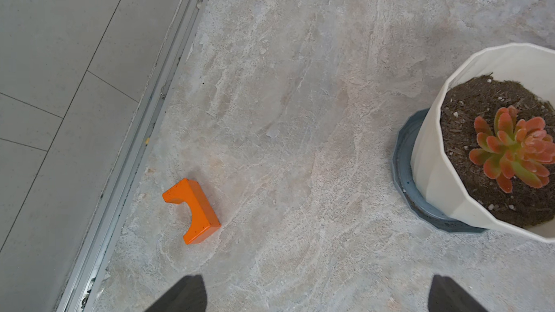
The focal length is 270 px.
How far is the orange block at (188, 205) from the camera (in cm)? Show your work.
True size ≈ 6.4 cm
Edge pixels: (177, 183), (205, 238)
Apparent size = sqrt((205 - 177)^2 + (238 - 183)^2) = 62 px
Distance from the camera = focal length * true size / apparent size = 270 * 6.4 / 62 = 27.9 cm
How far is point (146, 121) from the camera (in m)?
0.367
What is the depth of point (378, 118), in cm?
33.5
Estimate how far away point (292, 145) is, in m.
0.331
